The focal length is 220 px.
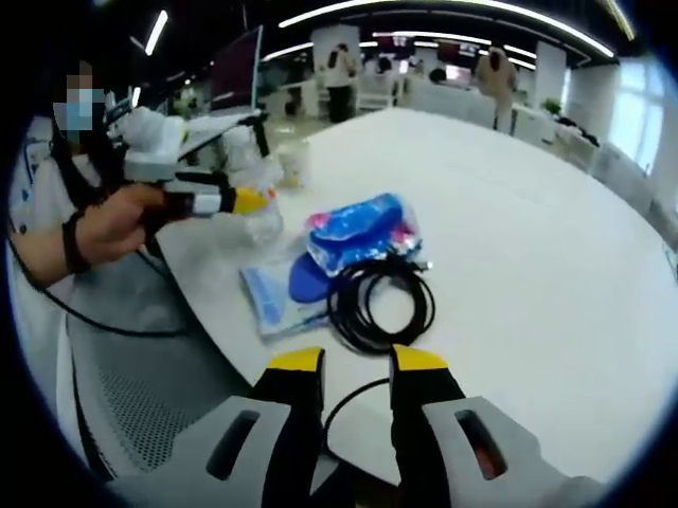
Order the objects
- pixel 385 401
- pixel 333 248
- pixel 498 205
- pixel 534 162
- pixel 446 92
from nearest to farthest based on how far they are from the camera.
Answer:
pixel 385 401
pixel 333 248
pixel 498 205
pixel 534 162
pixel 446 92

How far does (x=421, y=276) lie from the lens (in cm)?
26.6

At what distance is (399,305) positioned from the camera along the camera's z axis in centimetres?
24.0

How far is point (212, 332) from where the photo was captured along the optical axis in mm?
220

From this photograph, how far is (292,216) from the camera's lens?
36.6cm

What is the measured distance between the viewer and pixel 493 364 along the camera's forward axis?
17.6 centimetres

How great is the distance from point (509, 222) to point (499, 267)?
0.397ft

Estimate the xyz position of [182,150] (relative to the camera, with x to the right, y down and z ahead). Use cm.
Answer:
(-36.4, -21.0, 35.2)

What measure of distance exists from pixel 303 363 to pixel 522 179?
0.639m

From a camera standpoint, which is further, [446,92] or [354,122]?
[446,92]

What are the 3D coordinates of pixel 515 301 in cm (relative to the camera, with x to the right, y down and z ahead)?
(21.0, 6.8, 22.4)

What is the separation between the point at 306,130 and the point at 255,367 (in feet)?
11.602

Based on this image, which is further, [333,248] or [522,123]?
[522,123]

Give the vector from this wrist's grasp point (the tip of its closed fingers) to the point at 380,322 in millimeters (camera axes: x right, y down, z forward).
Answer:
(21, 24, 100)

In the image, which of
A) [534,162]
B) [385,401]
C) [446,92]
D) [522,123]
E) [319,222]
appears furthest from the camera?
[522,123]

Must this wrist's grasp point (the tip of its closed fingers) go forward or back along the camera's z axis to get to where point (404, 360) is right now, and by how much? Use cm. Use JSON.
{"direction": "back", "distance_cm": 4.1}

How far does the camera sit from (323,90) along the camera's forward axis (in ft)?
10.354

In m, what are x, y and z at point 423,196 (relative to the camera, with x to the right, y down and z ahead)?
(0.132, -0.093, 0.387)

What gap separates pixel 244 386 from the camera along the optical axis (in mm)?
186

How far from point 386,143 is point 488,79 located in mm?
2367

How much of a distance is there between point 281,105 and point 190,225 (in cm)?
472.5

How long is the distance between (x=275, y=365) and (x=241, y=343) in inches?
6.73

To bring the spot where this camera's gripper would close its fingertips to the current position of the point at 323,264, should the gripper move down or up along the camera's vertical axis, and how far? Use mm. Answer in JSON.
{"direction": "up", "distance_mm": 36}

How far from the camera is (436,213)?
35.2 centimetres

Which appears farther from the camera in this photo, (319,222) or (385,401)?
(319,222)

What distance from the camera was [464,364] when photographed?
0.601ft

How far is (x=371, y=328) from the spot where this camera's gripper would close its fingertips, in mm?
86
